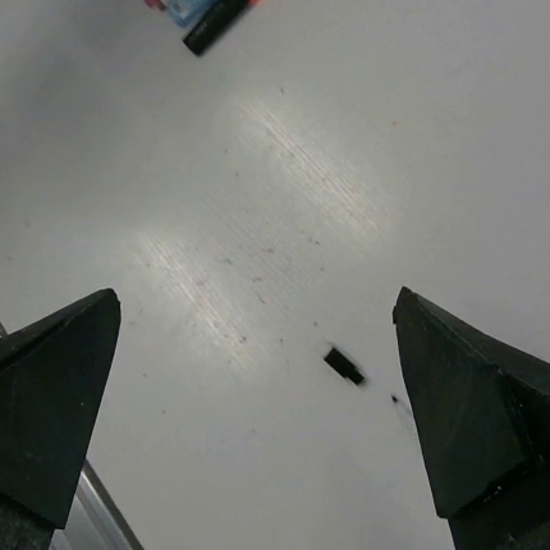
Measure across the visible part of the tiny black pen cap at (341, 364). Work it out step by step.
Physical size ≈ 3.5 cm
Endpoints: (328, 352), (362, 383)
Size in the image = √((362 − 328)² + (383 − 352)²) = 46 px
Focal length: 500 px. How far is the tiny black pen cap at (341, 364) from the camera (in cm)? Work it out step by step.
Distance from the camera = focal length × physical size / size in the image = 500 × 3.5 / 46 = 38.0 cm
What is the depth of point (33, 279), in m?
0.497
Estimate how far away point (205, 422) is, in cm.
42.1
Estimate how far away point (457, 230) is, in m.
0.393
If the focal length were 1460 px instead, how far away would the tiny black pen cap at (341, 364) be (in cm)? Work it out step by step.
Distance from the camera = focal length × physical size / size in the image = 1460 × 3.5 / 46 = 111.1 cm
